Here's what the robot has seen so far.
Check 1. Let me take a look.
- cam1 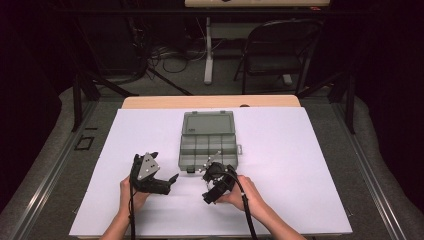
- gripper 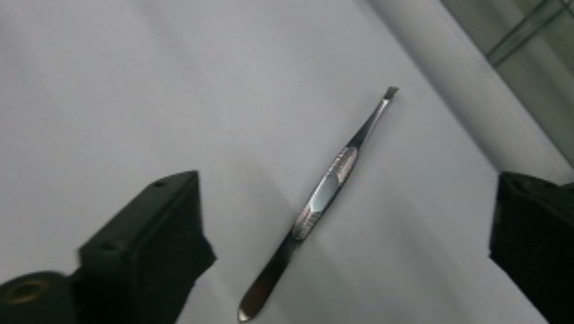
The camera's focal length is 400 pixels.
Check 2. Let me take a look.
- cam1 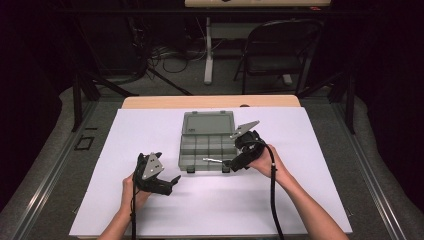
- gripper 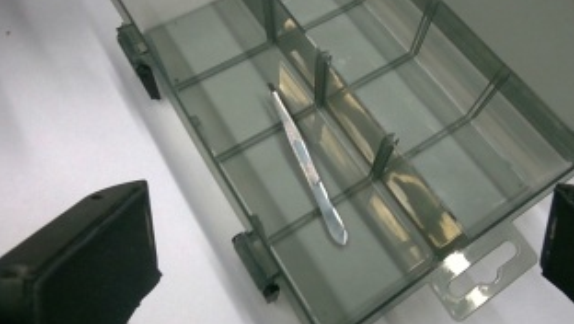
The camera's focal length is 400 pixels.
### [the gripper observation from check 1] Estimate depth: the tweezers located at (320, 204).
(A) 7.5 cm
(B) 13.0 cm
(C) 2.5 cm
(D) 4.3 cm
B

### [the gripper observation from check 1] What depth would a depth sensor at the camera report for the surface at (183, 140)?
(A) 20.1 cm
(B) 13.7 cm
B

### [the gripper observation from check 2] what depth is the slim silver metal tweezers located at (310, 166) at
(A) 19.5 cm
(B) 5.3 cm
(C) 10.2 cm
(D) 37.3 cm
A

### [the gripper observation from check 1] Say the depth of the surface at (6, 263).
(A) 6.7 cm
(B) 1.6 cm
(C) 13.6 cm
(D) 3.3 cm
C

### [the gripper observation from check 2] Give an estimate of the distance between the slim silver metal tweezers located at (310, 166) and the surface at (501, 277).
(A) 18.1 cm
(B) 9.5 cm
B

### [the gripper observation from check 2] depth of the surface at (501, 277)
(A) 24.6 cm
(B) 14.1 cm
B

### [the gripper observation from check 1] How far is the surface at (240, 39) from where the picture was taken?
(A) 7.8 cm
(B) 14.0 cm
B

